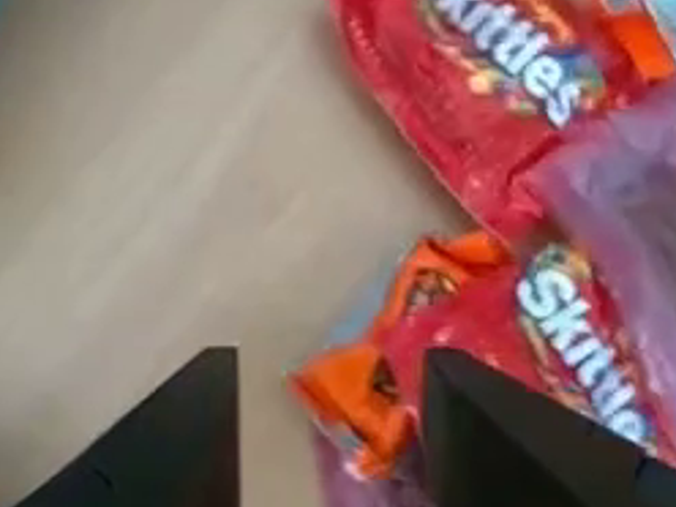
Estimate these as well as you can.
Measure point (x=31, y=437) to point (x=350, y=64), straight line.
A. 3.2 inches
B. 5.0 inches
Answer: B
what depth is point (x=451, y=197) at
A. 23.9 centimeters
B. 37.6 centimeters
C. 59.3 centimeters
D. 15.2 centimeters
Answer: A
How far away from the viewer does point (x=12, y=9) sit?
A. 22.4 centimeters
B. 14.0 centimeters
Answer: A
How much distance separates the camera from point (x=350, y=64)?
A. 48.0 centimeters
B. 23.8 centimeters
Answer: B
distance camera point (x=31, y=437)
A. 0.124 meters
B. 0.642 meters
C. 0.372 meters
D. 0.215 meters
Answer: D
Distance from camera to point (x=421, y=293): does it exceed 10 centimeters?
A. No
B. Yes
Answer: B
